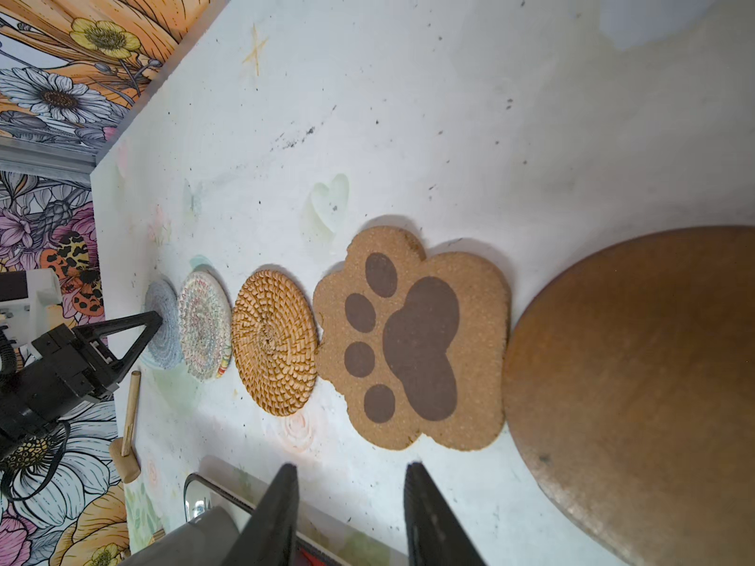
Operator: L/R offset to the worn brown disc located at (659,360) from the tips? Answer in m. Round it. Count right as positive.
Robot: 0.10
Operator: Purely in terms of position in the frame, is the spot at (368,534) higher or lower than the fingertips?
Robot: lower
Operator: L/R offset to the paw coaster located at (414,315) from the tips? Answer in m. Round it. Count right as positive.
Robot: 0.04
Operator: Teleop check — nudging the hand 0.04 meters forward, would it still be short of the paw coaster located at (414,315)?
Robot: yes
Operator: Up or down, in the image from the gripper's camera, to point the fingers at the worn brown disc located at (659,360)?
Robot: up
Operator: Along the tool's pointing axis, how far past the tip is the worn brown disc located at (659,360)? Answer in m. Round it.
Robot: 0.02
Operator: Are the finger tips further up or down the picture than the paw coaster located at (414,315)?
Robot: down
